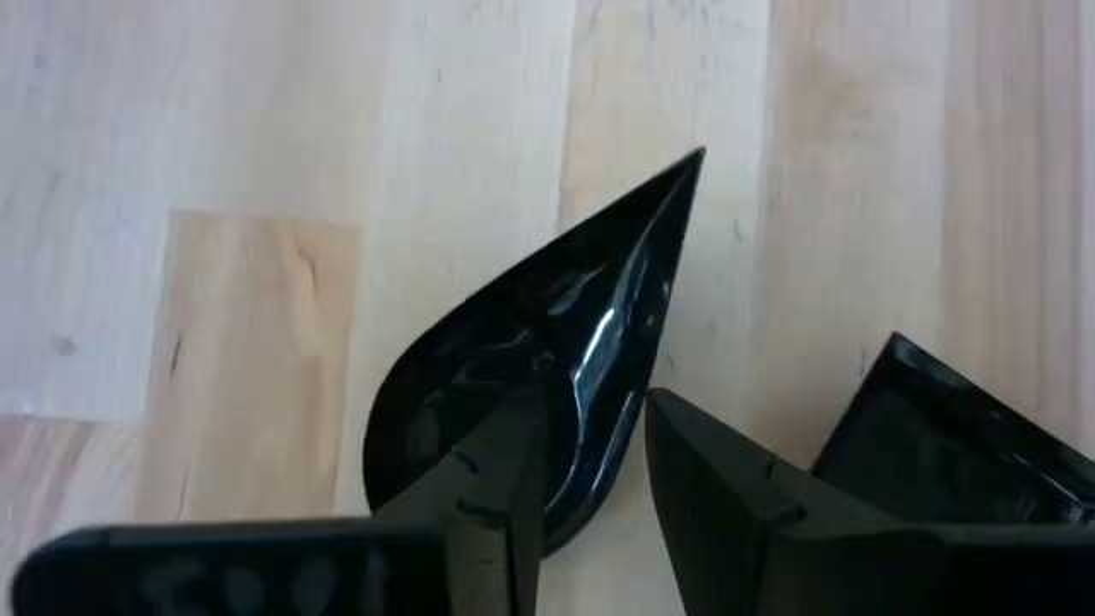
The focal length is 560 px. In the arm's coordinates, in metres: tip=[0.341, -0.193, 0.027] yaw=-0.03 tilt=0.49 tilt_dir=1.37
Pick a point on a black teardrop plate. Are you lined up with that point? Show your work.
Black teardrop plate: at (512, 370)
Going straight down, the gripper lands at: (595, 407)
Error right in the picture ≈ -0.018 m
Error up in the picture ≈ 0.008 m
Picture right, in the arm's axes = (cos(yaw), sin(yaw)) = (cos(-0.03), sin(-0.03)) = (1.000, -0.030)
Picture up, in the arm's axes = (-sin(yaw), cos(yaw)) = (0.030, 1.000)
Move = error right · picture right + error up · picture up = -0.018 · (1.000, -0.030) + 0.008 · (0.030, 1.000) = (-0.018, 0.009) m
Goal = tip + move = (0.341, -0.193) + (-0.018, 0.009) = (0.323, -0.184) m
Length of the move = √((-0.018)² + 0.009²) = 0.02012 m
Lined up (within 0.02 m)? 0.02012 ≥ 0.02, so no
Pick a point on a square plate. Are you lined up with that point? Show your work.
Square plate: at (941, 449)
Going straight down, the gripper lands at: (595, 407)
Error right in the picture ≈ 0.078 m
Error up in the picture ≈ -0.010 m
Picture right, in the arm's axes = (cos(yaw), sin(yaw)) = (cos(-0.03), sin(-0.03)) = (1.000, -0.030)
Picture up, in the arm's axes = (-sin(yaw), cos(yaw)) = (0.030, 1.000)
Move = error right · picture right + error up · picture up = 0.078 · (1.000, -0.030) + (-0.010) · (0.030, 1.000) = (0.078, -0.012) m
Goal = tip + move = (0.341, -0.193) + (0.078, -0.012) = (0.419, -0.205) m
Length of the move = √(0.078² + (-0.012)²) = 0.079 m
Lined up (within 0.02 m)? 0.079 ≥ 0.02, so no
